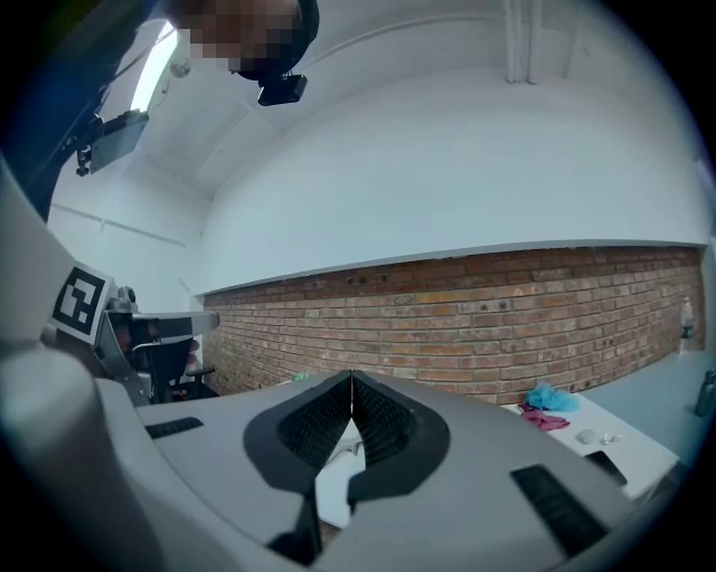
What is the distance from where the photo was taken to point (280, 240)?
101.7 cm

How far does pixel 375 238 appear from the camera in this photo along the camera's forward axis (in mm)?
727

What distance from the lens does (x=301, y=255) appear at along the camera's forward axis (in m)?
0.910

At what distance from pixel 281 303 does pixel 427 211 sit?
1.044m

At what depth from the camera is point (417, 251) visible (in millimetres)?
638

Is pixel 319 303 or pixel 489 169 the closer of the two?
pixel 489 169

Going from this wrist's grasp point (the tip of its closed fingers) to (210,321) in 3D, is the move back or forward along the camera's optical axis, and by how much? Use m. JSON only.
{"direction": "forward", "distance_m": 0.070}

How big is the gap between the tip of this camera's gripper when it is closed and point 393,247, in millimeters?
647

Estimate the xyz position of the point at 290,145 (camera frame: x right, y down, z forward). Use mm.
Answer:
(-585, -1338, 1222)

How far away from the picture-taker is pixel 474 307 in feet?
2.053

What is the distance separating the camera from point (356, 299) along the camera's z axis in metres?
0.880

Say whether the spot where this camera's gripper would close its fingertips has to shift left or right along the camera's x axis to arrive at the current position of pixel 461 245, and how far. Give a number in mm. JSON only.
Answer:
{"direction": "right", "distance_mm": 415}

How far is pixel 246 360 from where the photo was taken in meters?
1.245

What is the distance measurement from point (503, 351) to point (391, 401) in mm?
792

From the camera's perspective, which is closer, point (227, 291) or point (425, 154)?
point (425, 154)

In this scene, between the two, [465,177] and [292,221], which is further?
[292,221]

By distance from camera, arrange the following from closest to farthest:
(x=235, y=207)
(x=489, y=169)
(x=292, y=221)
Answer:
(x=489, y=169), (x=292, y=221), (x=235, y=207)

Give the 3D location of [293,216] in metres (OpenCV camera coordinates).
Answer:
(-0.384, -0.475, 0.996)

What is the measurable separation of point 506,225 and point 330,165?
1011 mm

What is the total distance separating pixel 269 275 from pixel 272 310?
11.33 inches

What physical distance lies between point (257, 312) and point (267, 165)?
1403 mm

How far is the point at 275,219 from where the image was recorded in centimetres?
108.1

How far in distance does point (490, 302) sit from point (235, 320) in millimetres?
1888

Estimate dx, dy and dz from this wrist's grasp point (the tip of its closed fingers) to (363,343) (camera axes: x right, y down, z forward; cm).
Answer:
(5.4, 21.5, 72.0)

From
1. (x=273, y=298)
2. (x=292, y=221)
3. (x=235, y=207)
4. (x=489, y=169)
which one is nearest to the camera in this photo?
(x=489, y=169)

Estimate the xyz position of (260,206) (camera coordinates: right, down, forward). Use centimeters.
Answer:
(-78.4, -70.8, 122.5)

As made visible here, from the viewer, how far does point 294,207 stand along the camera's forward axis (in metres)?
1.006
